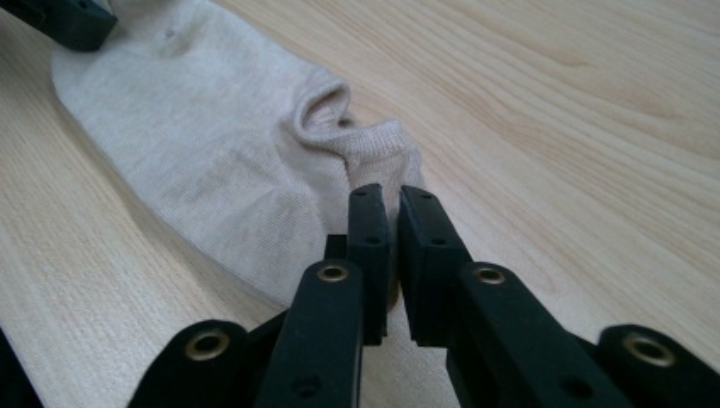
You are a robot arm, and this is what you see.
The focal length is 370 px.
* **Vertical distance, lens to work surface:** 4.8 in
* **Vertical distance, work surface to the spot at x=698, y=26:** 0.0 in
